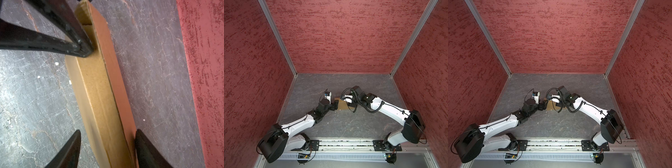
Operator: How far the fingers are from the box seen at column 98, row 87 in inches?
Robot: approx. 2 in
